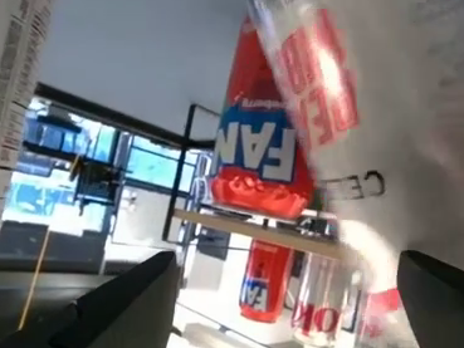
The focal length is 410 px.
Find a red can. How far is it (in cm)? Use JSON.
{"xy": [264, 284], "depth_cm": 50.9}
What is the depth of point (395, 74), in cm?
10.5
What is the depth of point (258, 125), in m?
0.203
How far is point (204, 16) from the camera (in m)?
0.287
